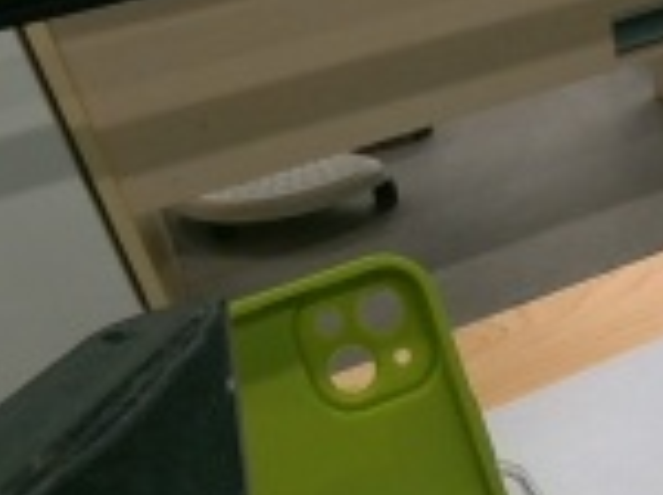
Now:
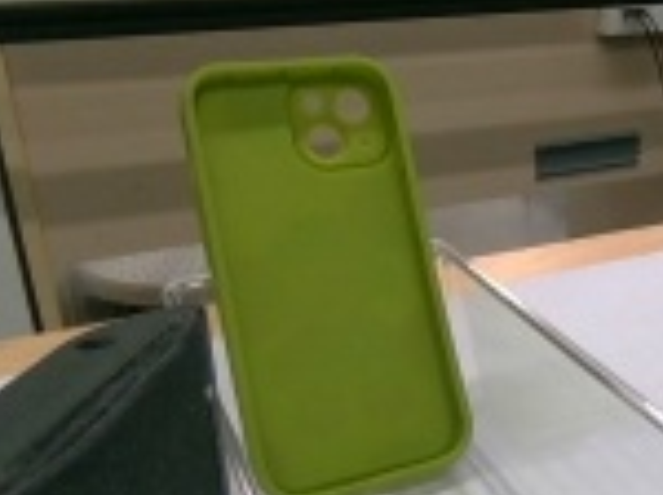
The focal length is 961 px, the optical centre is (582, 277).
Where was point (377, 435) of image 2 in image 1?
out of view
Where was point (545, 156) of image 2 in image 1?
[624, 29]
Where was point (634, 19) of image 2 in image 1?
out of view
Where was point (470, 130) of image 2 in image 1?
[540, 13]
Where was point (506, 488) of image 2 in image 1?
out of view
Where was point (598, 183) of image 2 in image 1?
out of view
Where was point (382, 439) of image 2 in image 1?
out of view
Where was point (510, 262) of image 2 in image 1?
[602, 297]
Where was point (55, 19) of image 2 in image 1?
out of view
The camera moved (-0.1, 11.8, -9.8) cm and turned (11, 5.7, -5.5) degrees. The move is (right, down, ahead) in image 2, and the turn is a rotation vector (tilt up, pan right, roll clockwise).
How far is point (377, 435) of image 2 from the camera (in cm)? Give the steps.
Match in image 1: out of view, so can't triangulate
Depth by eye ≈ 33.5 cm
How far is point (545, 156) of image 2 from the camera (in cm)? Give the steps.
Match in image 1: (624, 29)
Lens distortion: small
Without the rotation = (624, 29) rotated by (-11, -5.7, 5.5) degrees = (543, 219)
Parallax in y = 219 − 156 = 63 px
Pixels from centre = 219 − 277 = -58 px
Depth = (focal length × move down − pixels from centre × move ahead) / parallax = (961 × 11.8 − (-58) × (-9.8)) / 63 = (11339.8 − 568.4) / 63 = 10771.4 / 63 = 171.0 cm
